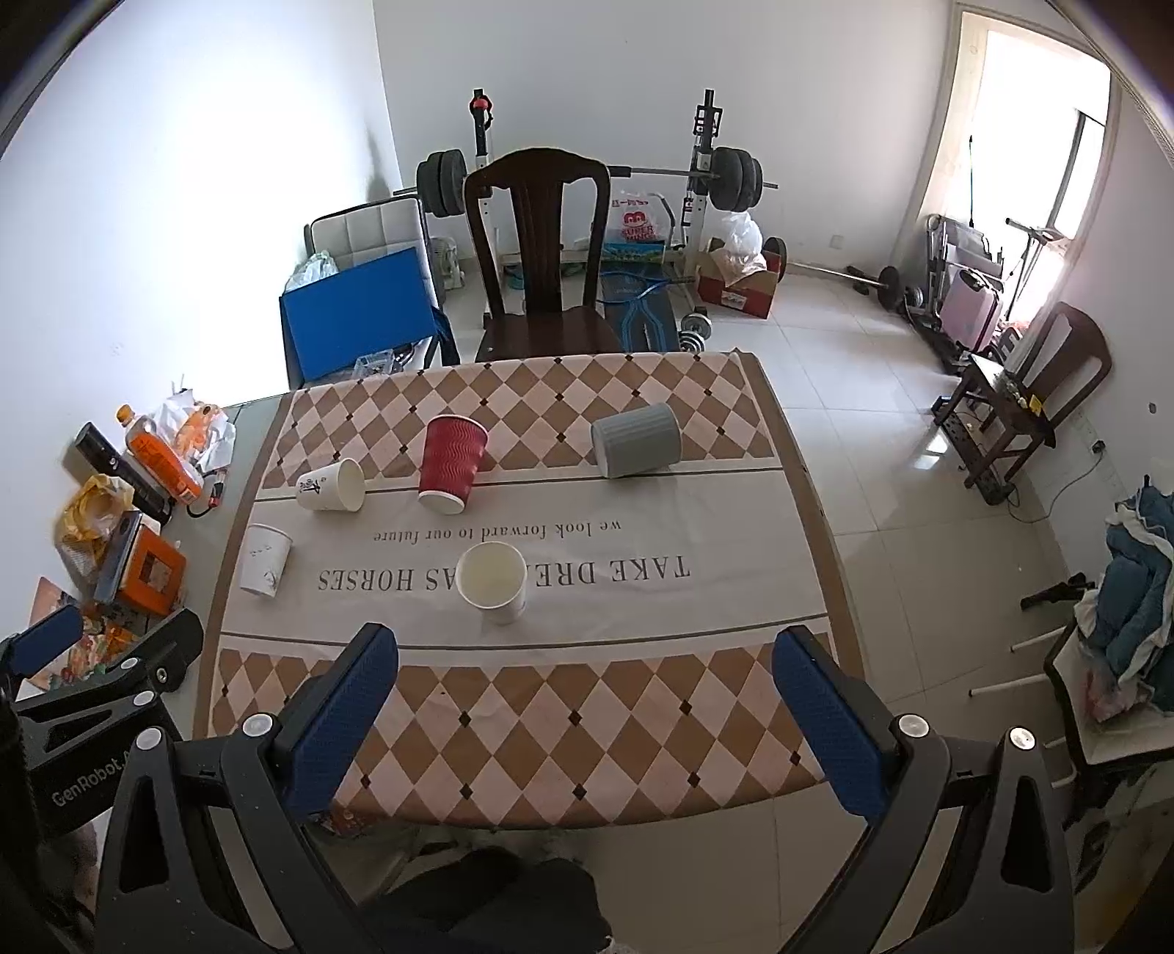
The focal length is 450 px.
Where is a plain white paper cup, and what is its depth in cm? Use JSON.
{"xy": [493, 581], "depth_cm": 45.9}
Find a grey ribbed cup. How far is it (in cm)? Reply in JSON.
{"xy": [636, 439], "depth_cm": 56.0}
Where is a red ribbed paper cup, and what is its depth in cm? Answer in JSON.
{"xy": [451, 461], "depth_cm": 55.3}
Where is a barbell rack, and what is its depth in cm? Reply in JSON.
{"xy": [708, 169], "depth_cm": 161.0}
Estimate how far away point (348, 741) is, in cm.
8.3
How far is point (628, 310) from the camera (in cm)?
176.5
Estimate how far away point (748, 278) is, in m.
1.884
